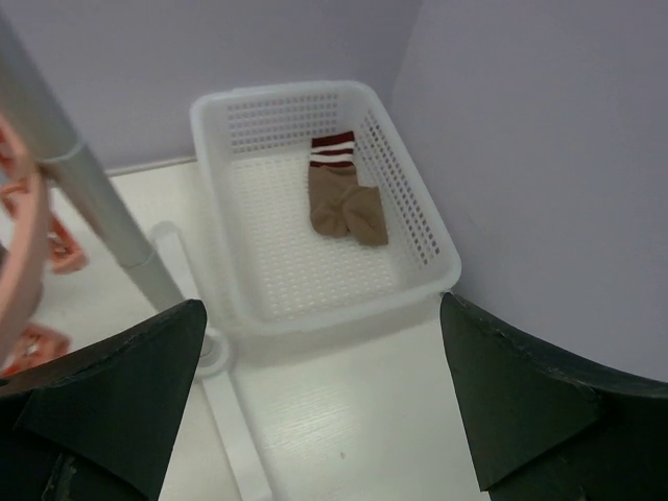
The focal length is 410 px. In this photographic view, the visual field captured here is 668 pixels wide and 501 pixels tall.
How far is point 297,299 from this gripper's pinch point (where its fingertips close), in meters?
0.387

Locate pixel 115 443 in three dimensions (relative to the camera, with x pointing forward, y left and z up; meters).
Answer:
(0.089, 0.048, -0.041)

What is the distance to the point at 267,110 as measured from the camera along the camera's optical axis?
1.910ft

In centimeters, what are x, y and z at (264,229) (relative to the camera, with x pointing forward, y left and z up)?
(57.7, 10.0, 3.4)

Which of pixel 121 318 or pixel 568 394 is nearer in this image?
pixel 568 394

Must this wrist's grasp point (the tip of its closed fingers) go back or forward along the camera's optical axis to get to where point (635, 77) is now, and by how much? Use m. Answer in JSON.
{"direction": "forward", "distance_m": 0.168}

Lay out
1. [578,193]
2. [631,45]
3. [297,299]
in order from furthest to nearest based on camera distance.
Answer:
[297,299] > [578,193] > [631,45]

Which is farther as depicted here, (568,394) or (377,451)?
(377,451)

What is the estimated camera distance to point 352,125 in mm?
641

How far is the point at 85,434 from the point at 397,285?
1.650 ft

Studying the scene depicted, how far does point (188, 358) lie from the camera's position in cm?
13.2

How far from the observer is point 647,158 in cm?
32.2

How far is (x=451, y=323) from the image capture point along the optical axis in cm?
13.7

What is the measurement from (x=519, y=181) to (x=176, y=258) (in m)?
0.422

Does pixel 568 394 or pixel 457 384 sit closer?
pixel 568 394

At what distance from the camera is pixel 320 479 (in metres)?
0.436

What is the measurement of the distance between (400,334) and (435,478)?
0.167 m

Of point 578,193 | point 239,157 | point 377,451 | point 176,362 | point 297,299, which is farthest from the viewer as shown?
point 239,157

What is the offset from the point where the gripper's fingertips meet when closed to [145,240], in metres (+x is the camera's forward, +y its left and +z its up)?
(0.098, 0.109, 0.027)

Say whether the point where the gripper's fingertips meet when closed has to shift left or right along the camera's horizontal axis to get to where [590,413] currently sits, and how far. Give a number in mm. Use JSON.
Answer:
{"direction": "right", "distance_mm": 44}

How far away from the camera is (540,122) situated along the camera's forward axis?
1.338ft

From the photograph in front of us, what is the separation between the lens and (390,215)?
582mm

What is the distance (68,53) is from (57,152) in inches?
14.81

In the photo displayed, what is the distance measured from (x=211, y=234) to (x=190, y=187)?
0.285ft

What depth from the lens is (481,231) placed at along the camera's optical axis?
528 millimetres

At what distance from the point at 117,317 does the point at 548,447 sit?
1.673 ft

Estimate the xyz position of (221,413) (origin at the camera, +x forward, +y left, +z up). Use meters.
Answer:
(0.451, 0.125, -0.176)
